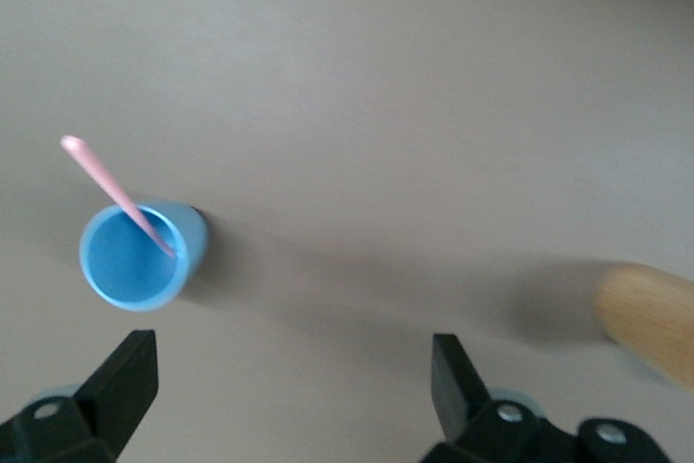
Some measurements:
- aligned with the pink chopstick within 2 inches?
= No.
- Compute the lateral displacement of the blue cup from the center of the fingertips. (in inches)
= 6.3 to the left
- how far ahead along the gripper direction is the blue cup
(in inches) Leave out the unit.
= 9.1
